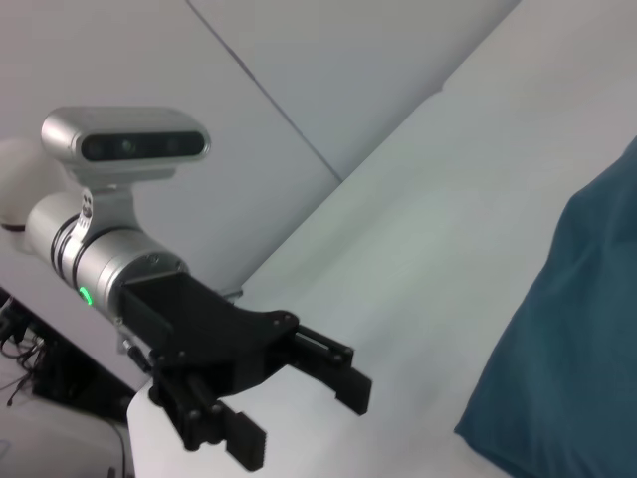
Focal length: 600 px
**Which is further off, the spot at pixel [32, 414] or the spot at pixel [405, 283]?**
The spot at pixel [32, 414].

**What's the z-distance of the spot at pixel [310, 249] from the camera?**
29.0in.

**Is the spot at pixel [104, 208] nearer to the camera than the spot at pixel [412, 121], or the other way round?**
The spot at pixel [104, 208].

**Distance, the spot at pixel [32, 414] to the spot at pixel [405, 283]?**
59.8in.

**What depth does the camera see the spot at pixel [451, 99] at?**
30.2in.

